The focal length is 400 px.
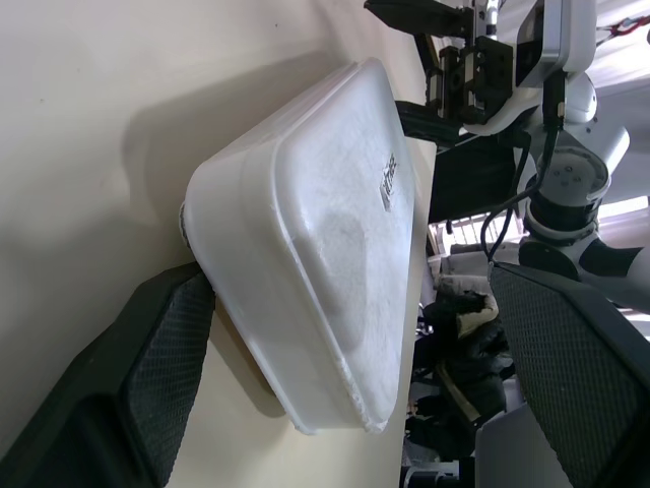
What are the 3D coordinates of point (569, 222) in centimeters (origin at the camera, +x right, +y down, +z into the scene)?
(21.7, -2.1, 35.3)

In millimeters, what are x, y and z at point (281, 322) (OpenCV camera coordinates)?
(-10, 17, 88)

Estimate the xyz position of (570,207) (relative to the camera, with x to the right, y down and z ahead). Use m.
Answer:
(0.207, -0.032, 0.336)

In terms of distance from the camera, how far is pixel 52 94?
79 mm

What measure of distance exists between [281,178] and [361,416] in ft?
0.21

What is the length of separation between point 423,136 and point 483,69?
52 millimetres

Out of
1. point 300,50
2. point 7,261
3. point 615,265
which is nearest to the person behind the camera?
point 7,261

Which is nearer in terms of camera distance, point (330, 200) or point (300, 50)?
point (330, 200)

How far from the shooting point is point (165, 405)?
6.8 cm

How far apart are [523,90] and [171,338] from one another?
0.798 ft

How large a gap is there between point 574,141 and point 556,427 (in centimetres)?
28.5

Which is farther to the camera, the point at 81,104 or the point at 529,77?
the point at 529,77

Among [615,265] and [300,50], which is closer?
[300,50]

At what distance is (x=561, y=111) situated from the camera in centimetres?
20.7

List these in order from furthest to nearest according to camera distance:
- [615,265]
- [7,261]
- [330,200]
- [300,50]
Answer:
1. [615,265]
2. [300,50]
3. [330,200]
4. [7,261]

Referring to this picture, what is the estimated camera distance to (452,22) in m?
0.25

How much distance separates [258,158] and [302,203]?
12 mm

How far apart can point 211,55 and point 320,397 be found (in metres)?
0.11

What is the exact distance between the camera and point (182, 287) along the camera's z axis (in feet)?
0.24

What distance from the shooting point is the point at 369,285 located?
0.367ft

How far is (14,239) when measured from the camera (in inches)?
2.72

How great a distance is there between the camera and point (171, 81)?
108mm

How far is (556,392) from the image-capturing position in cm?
7.2
